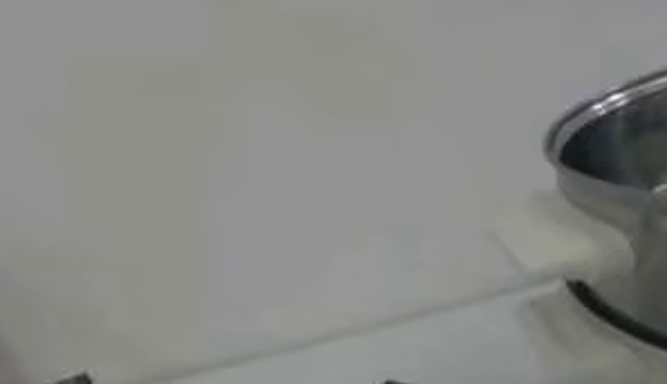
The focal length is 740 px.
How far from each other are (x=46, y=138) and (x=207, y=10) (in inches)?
7.67

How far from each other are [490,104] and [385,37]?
11.4 centimetres

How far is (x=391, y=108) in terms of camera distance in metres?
0.694

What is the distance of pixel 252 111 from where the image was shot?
68.3 cm

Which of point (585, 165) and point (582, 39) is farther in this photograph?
point (582, 39)

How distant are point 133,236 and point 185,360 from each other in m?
0.138

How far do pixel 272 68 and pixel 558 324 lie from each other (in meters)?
0.363

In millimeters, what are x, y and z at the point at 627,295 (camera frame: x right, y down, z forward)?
(133, 48, 365)

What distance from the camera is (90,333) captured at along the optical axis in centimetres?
72.0

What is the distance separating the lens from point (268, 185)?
700 millimetres

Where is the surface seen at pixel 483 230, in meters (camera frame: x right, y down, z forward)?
(0.137, 0.036, 0.726)

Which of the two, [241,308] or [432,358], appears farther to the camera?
[241,308]

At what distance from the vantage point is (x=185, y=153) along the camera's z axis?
0.687 m

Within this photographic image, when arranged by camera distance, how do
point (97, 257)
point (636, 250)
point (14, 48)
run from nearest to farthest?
point (636, 250), point (14, 48), point (97, 257)

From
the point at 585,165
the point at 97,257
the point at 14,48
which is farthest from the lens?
the point at 97,257

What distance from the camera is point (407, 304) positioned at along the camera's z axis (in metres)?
0.738

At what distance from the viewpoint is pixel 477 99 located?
69.8 centimetres

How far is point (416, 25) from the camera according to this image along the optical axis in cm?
67.8

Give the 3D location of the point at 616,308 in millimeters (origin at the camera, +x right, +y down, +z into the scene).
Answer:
(133, 56, 378)

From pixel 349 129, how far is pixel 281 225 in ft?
0.364

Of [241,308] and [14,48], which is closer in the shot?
[14,48]

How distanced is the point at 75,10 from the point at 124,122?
4.37 inches

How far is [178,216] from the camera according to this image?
700 millimetres
